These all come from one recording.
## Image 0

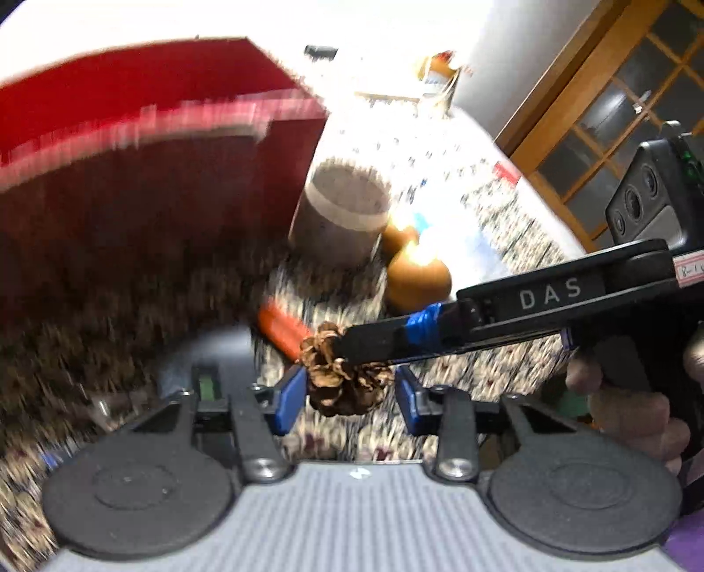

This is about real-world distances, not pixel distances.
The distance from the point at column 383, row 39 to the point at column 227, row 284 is 74.2 cm.
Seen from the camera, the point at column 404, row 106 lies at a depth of 53.0 cm.
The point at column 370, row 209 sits 24.4 cm from the camera.
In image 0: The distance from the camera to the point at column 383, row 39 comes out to 62.9 cm.
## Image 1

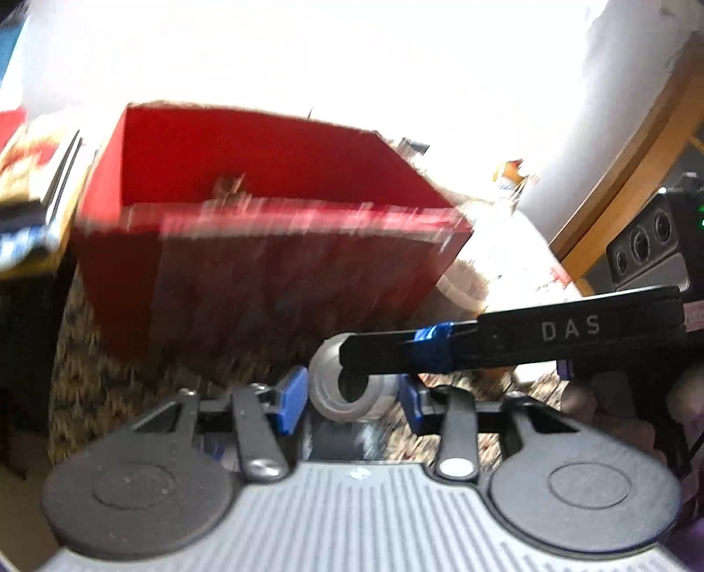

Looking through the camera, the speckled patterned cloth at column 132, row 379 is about 18.8 cm away.
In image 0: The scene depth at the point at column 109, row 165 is 12.3 cm.
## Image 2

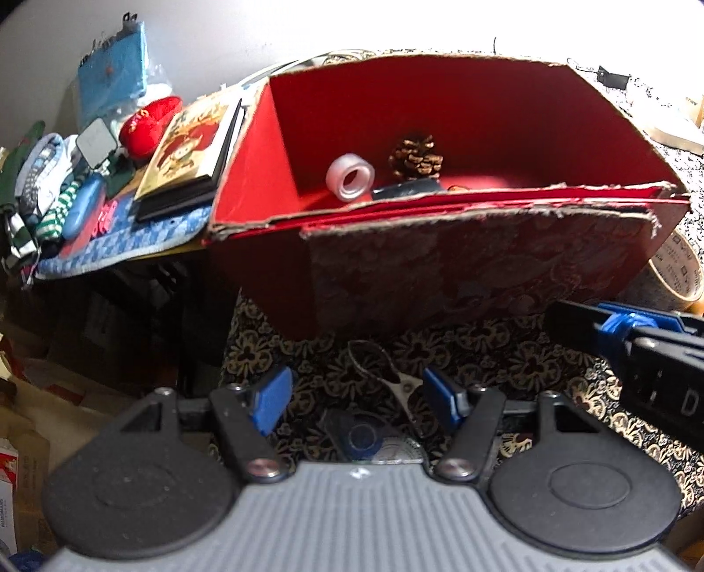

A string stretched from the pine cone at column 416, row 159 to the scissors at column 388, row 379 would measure 18.8 cm.
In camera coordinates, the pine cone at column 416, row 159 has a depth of 27.2 cm.
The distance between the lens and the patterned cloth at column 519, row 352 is 21.8 cm.
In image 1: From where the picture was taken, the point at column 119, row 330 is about 16.6 cm away.
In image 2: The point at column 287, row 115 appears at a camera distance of 25.8 cm.
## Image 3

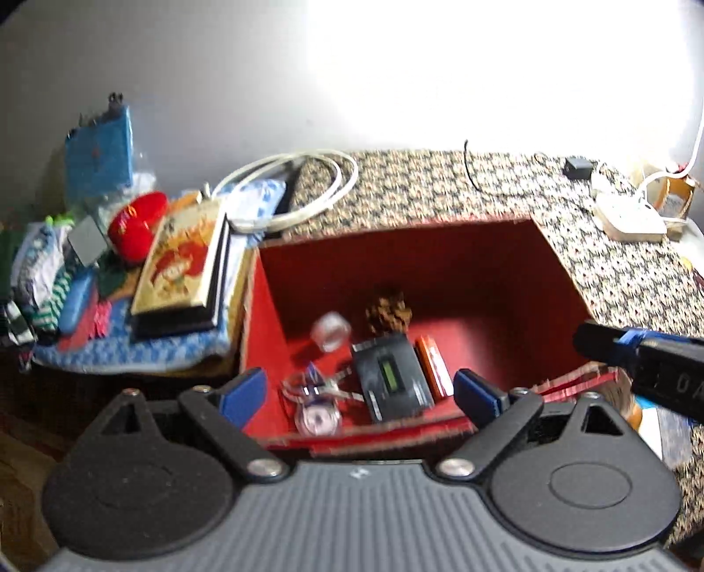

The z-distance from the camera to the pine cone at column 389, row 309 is 34.6 cm.
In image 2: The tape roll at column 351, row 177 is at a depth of 28.9 cm.
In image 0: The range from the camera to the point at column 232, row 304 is 23.5 cm.
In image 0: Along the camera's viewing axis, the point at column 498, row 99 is 108.8 cm out.
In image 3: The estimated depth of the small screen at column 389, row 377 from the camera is 31.4 cm.
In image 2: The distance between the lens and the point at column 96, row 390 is 87.1 cm.
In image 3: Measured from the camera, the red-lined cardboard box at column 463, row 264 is 34.4 cm away.
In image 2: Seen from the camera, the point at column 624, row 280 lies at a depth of 19.5 cm.
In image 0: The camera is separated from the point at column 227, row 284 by 24.0 cm.
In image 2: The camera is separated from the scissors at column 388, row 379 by 22.2 cm.
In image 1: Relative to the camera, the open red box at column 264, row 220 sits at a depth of 16.2 cm.
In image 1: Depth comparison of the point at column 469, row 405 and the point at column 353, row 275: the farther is the point at column 353, row 275.
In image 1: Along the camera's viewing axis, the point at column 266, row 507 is 4.9 cm out.
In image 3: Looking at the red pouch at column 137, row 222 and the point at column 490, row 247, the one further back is the red pouch at column 137, row 222.
